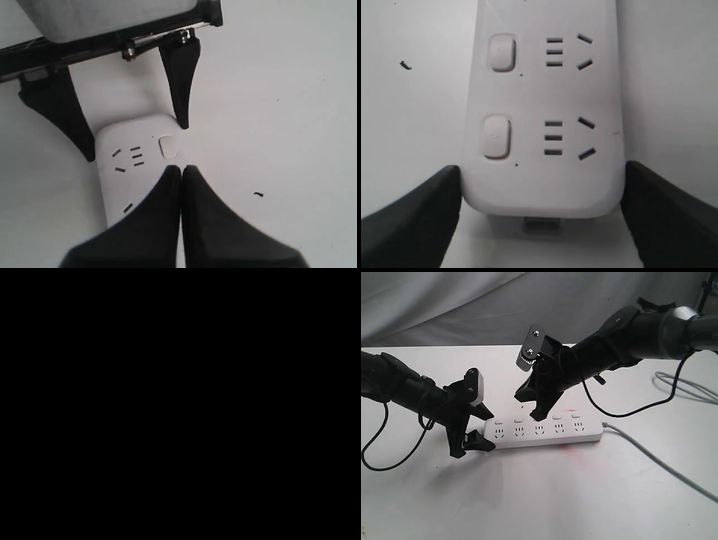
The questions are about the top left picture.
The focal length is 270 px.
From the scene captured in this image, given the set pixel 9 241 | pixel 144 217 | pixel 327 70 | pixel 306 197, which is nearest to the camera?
pixel 144 217

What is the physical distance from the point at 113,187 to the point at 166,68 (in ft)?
0.313

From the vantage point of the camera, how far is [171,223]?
72 mm

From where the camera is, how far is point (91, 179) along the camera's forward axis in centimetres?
22.8

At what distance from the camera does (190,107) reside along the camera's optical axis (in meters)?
0.266

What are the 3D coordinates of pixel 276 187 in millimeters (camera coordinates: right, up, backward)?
(85, -57, -239)

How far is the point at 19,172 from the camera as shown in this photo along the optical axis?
0.745ft

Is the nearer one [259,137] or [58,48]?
[58,48]

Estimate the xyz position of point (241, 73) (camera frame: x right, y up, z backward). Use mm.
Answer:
(67, 51, -290)

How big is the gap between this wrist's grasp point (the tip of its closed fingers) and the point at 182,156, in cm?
9.9

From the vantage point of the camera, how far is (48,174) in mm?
228

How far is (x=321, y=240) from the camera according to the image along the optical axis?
22.3 cm

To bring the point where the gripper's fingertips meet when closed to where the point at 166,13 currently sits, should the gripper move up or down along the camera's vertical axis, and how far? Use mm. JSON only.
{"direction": "up", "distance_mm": 78}

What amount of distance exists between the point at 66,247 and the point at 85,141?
0.079 metres

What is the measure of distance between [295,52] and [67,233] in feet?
0.940

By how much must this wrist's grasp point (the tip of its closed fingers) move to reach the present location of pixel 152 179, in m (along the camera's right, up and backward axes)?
(-0.021, -0.010, -0.087)

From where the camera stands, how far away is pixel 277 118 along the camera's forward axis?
269mm

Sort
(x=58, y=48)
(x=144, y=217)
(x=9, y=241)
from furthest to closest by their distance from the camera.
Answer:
(x=9, y=241)
(x=58, y=48)
(x=144, y=217)

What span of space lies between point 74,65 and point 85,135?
103 mm

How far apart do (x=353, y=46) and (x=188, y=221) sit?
0.330 m

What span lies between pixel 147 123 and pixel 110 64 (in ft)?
0.294

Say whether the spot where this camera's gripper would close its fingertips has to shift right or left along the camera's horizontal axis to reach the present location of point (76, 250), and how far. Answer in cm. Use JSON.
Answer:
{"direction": "left", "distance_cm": 2.2}

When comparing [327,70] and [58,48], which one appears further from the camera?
[327,70]

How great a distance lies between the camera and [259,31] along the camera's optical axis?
12.53 inches

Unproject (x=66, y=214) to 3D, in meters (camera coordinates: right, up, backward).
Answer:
(-0.086, -0.072, -0.215)

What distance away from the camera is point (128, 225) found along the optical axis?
69mm

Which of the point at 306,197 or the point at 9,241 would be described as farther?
the point at 306,197
